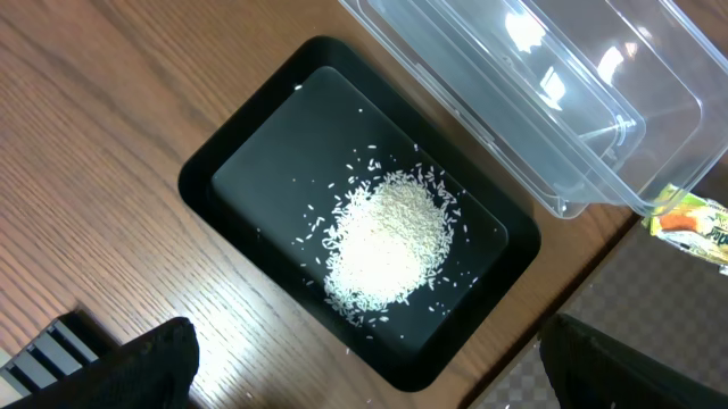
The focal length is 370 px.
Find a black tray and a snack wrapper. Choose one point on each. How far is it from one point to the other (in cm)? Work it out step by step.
Black tray: pixel (241, 191), depth ≈ 33.7 cm
Snack wrapper: pixel (691, 226), depth ≈ 35.9 cm
Offset in the image plane ≈ 43.4 cm
Depth offset = 35.9 − 33.7 = 2.2 cm
Straight-line distance = √(offset in the image plane² + depth offset²) = √(43.4² + 2.2²) = 43.5 cm
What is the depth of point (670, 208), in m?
0.265
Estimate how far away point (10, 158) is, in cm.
31.9
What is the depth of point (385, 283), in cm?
34.6
